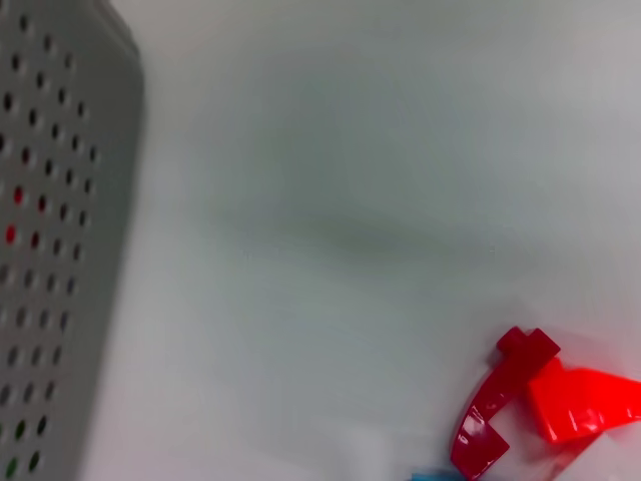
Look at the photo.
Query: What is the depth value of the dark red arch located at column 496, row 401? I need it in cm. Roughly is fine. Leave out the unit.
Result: 18
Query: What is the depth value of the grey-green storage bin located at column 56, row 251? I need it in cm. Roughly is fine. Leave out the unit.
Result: 17
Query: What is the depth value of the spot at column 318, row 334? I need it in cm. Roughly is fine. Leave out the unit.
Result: 21
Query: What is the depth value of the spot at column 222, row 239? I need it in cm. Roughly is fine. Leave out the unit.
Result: 22
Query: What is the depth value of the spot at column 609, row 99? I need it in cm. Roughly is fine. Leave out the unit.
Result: 20
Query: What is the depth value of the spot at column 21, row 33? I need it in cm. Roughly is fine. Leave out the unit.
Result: 15
